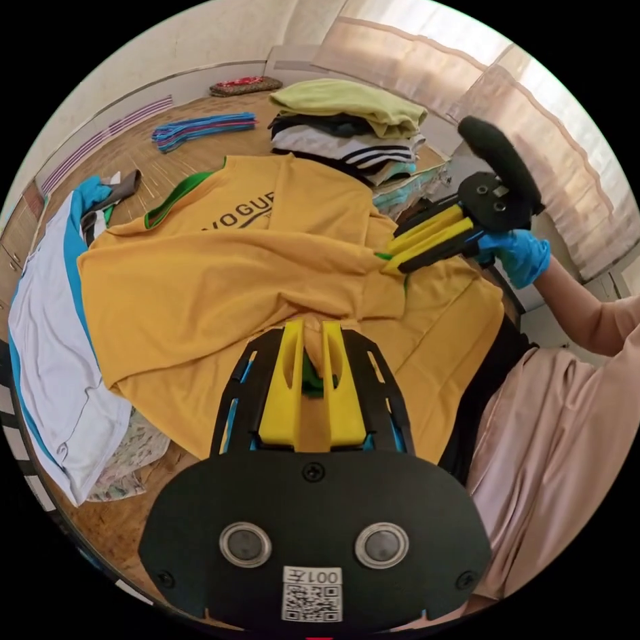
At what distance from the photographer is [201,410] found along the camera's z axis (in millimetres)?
177

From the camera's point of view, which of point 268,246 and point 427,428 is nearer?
point 427,428

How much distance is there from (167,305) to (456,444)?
0.36 m

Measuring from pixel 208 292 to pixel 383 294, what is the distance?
0.672 ft

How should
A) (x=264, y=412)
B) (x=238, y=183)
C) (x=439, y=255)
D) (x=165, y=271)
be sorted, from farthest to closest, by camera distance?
(x=238, y=183)
(x=165, y=271)
(x=439, y=255)
(x=264, y=412)

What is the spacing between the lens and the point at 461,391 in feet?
0.57

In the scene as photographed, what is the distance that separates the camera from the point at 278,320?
21.4cm

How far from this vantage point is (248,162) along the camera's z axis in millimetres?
323

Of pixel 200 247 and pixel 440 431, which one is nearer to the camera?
pixel 440 431

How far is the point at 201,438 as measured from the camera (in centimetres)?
16.6

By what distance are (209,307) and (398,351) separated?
22.4 centimetres

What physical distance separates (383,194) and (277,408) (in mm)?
535

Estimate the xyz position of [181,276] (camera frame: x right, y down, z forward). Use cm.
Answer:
(-16.5, -5.3, 18.8)

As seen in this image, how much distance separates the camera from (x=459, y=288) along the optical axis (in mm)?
217

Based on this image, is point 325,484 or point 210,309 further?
point 210,309

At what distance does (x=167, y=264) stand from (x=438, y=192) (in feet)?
5.54

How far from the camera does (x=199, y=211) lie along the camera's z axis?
25.8cm

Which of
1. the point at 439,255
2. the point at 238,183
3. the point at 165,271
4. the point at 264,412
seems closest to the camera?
the point at 264,412

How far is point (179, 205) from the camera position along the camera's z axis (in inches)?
9.70

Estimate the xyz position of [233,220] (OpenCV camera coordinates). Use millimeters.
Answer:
(-137, -158, 259)

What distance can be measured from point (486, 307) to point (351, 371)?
0.25 meters

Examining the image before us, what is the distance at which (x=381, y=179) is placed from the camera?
35.3 cm

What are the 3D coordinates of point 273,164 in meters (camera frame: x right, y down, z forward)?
(-0.104, -0.350, 0.337)
